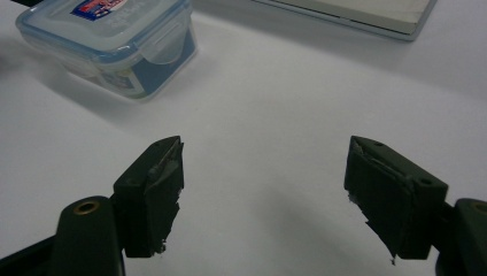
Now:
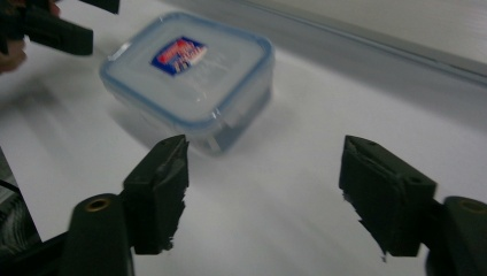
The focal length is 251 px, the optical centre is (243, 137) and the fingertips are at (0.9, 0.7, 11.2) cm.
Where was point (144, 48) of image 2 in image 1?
[67, 1]
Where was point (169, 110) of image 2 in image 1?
[86, 46]
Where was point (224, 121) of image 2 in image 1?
[142, 55]
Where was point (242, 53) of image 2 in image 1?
[162, 0]
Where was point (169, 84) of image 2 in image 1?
[88, 27]
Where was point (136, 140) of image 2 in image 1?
[61, 95]
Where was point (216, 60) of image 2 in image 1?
[136, 7]
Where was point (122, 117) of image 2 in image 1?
[44, 74]
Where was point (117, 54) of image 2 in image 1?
[40, 5]
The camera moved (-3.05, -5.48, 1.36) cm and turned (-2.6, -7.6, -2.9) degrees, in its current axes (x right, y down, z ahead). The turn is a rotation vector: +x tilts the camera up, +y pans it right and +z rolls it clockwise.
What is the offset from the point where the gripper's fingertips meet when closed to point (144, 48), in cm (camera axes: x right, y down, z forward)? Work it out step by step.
Match in image 1: (67, 1)
Lens distortion: small
Without the rotation = (67, 1) rotated by (2.6, 7.6, 2.9) degrees = (116, -10)
Disparity in y = -10 − 48 = -58 px
Pixels from centre = -10 − 137 = -147 px
Depth = (focal length × move down − pixels from centre × move ahead) / disparity = (251 × (-5.48) − (-147) × 1.36) / (-58) = (-1375.48 − (-199.92)) / (-58) = -1175.56 / (-58) = 20.3 cm
Right of the camera = (x − centre x) × depth / focal length = (144 − 243) × 20.3 / 251 = -8.0 cm
Down from the camera = (y − centre y) × depth / focal length = (48 − 137) × 20.3 / 251 = -7.2 cm
From the fingertips = (right, down, depth) − fingertips = (-8.0, -7.2, 20.3) − (0.9, 0.7, 11.2) = (-8.9, -7.9, 9.1) cm
Would the fingertips close on that exact spot? no
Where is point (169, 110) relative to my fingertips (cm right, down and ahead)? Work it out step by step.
Match in image 1: (86, 46)
Lens distortion: small
Without the rotation = (86, 46) rotated by (2.6, 7.6, 2.9) degrees = (131, 33)
Disparity in y = 33 − 110 = -77 px
Pixels from centre = 33 − 137 = -104 px
Depth = (focal length × move down − pixels from centre × move ahead) / disparity = (251 × (-5.48) − (-104) × 1.36) / (-77) = (-1375.48 − (-141.44)) / (-77) = -1234.04 / (-77) = 16.0 cm
Right of the camera = (x − centre x) × depth / focal length = (169 − 243) × 16.0 / 251 = -4.7 cm
Down from the camera = (y − centre y) × depth / focal length = (110 − 137) × 16.0 / 251 = -1.7 cm
From the fingertips = (right, down, depth) − fingertips = (-4.7, -1.7, 16.0) − (0.9, 0.7, 11.2) = (-5.6, -2.4, 4.8) cm
Would the fingertips close on that exact spot? no
